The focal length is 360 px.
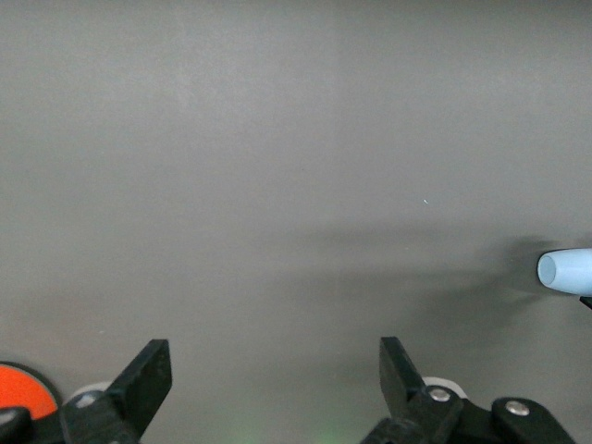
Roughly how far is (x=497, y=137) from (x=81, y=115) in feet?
1.959

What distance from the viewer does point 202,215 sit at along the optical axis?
1.750 feet

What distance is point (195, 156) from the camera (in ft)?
1.686

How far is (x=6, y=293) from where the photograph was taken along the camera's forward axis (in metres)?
0.550

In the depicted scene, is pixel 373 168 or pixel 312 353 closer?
pixel 373 168

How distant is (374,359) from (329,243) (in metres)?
0.217

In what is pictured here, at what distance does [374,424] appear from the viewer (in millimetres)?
630

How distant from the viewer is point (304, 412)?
619 mm

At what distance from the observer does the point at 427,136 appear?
522 mm

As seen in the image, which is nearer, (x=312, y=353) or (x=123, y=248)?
(x=123, y=248)

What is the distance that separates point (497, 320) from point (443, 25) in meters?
0.465

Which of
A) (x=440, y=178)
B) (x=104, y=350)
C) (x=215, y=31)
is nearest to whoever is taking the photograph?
(x=215, y=31)

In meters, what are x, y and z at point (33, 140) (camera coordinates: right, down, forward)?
(-0.374, -0.121, 0.501)

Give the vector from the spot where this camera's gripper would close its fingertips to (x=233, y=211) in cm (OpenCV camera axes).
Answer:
(-8.7, -8.4, 37.0)

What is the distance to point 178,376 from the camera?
0.594m

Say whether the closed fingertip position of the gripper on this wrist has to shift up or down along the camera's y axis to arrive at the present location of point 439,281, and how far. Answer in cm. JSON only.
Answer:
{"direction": "down", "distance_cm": 2.7}

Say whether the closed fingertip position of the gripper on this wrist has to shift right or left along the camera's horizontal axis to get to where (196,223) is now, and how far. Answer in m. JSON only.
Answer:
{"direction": "left", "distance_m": 0.143}

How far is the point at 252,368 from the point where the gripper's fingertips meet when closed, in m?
0.471

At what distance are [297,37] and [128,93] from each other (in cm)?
24.6

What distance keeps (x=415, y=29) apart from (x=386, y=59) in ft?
0.183

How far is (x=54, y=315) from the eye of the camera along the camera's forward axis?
562mm

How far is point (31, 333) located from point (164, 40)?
1.625 feet

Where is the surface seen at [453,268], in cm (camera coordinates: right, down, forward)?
(24.7, 6.8, 56.9)

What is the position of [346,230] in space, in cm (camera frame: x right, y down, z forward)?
(7.2, 0.7, 54.7)

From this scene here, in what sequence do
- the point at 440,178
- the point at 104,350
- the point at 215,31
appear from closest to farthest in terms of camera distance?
the point at 215,31 → the point at 440,178 → the point at 104,350

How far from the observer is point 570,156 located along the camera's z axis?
21.16 inches
